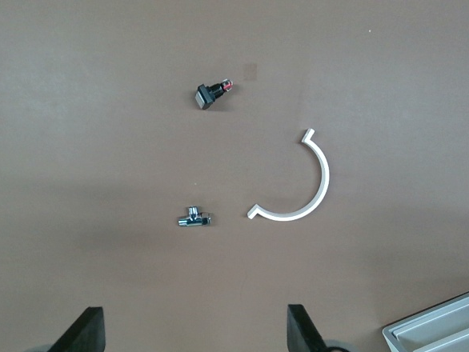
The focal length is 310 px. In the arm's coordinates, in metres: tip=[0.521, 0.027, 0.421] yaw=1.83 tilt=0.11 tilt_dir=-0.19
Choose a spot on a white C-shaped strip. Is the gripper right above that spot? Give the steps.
White C-shaped strip: at (258, 210)
Spot straight below the gripper: (222, 186)
Offset right in the image ≈ 0.066 m
Offset up in the image ≈ -0.043 m
Image right, in the arm's axes = (cos(yaw), sin(yaw)) = (cos(1.83), sin(1.83)) = (-0.256, 0.967)
Image up, in the arm's axes = (-sin(yaw), cos(yaw)) = (-0.967, -0.256)
Move = offset right × image right + offset up × image up = 0.066 × (-0.256, 0.967) + (-0.043) × (-0.967, -0.256) = (0.025, 0.075) m
New position = tip + move = (0.521, 0.027) + (0.025, 0.075) = (0.546, 0.102) m
Distance to move = √(0.025² + 0.075²) = 0.079 m
Lined up (within 0.02 m)? 0.079 ≥ 0.02, so no
